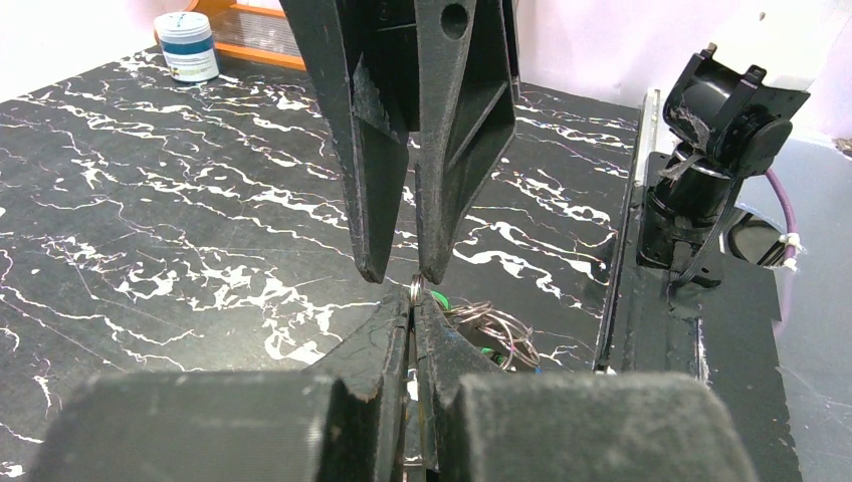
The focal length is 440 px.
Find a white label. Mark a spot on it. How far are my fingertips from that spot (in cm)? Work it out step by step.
Where the fingertips would meet: pixel (411, 297), depth ≈ 14.9 cm
White label: pixel (193, 67), depth ≈ 56.5 cm
Ahead = object depth - fingertip depth = 56.5 - 14.9 = 41.6 cm
Right of the fingertips ≈ -29.3 cm
Down from the fingertips ≈ -25.1 cm
Distance = √(ahead² + right² + down²) = √(41.6² + (-29.3)² + (-25.1)²) = 56.7 cm
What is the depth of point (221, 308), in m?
0.320
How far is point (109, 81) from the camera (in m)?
0.565
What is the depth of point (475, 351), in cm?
8.8
